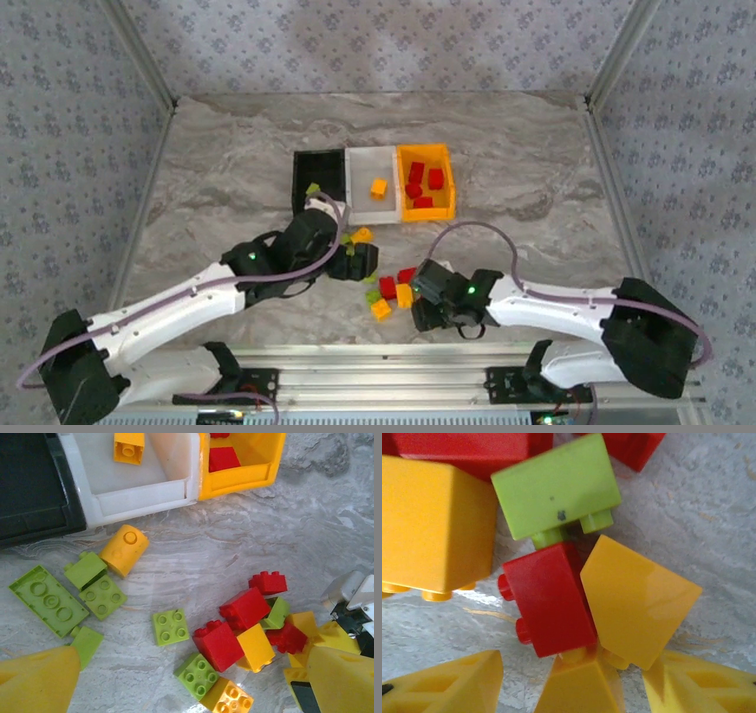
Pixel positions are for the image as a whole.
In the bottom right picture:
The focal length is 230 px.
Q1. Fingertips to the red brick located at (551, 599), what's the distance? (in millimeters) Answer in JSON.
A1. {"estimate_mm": 39}

